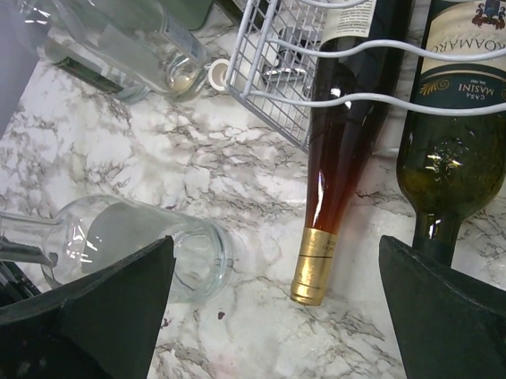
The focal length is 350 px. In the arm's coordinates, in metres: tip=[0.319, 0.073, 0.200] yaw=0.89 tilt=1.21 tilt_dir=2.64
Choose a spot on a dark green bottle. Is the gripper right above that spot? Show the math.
Dark green bottle: pixel (451, 159)
Where the gripper would land: (375, 277)
Error right in the picture ≈ 0.075 m
Error up in the picture ≈ 0.068 m
Picture right, in the arm's axes = (cos(yaw), sin(yaw)) = (cos(0.89), sin(0.89)) = (0.629, 0.777)
Picture up, in the arm's axes = (-sin(yaw), cos(yaw)) = (-0.777, 0.629)
Move = error right × picture right + error up × picture up = 0.075 × (0.629, 0.777) + 0.068 × (-0.777, 0.629) = (-0.006, 0.101) m
Goal = tip + move = (0.319, 0.073) + (-0.006, 0.101) = (0.313, 0.174) m
Length of the move = √((-0.006)² + 0.101²) = 0.101 m
Lined up (within 0.02 m)? 0.101 ≥ 0.02, so no
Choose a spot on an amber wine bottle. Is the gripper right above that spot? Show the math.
Amber wine bottle: pixel (344, 130)
Where the gripper would land: (375, 277)
Error right in the picture ≈ 0.001 m
Error up in the picture ≈ 0.110 m
Picture right, in the arm's axes = (cos(yaw), sin(yaw)) = (cos(0.89), sin(0.89)) = (0.629, 0.777)
Picture up, in the arm's axes = (-sin(yaw), cos(yaw)) = (-0.777, 0.629)
Move = error right × picture right + error up × picture up = 0.001 × (0.629, 0.777) + 0.110 × (-0.777, 0.629) = (-0.085, 0.070) m
Goal = tip + move = (0.319, 0.073) + (-0.085, 0.070) = (0.234, 0.143) m
Length of the move = √((-0.085)² + 0.070²) = 0.110 m
Lined up (within 0.02 m)? 0.110 ≥ 0.02, so no
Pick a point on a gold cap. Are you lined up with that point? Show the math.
Gold cap: pixel (308, 286)
Where the gripper would land: (375, 277)
Error right in the picture ≈ -0.045 m
Error up in the picture ≈ -0.008 m
Picture right, in the arm's axes = (cos(yaw), sin(yaw)) = (cos(0.89), sin(0.89)) = (0.629, 0.777)
Picture up, in the arm's axes = (-sin(yaw), cos(yaw)) = (-0.777, 0.629)
Move = error right × picture right + error up × picture up = -0.045 × (0.629, 0.777) + (-0.008) × (-0.777, 0.629) = (-0.022, -0.040) m
Goal = tip + move = (0.319, 0.073) + (-0.022, -0.040) = (0.297, 0.033) m
Length of the move = √((-0.022)² + (-0.040)²) = 0.046 m
Lined up (within 0.02 m)? 0.046 ≥ 0.02, so no
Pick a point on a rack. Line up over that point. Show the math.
Rack: pixel (273, 61)
Where the gripper would land: (375, 277)
Error right in the picture ≈ -0.087 m
Error up in the picture ≈ 0.241 m
Picture right, in the arm's axes = (cos(yaw), sin(yaw)) = (cos(0.89), sin(0.89)) = (0.629, 0.777)
Picture up, in the arm's axes = (-sin(yaw), cos(yaw)) = (-0.777, 0.629)
Move = error right × picture right + error up × picture up = -0.087 × (0.629, 0.777) + 0.241 × (-0.777, 0.629) = (-0.242, 0.084) m
Goal = tip + move = (0.319, 0.073) + (-0.242, 0.084) = (0.077, 0.157) m
Length of the move = √((-0.242)² + 0.084²) = 0.256 m
Lined up before moving (within 0.02 m)? 0.256 ≥ 0.02, so no
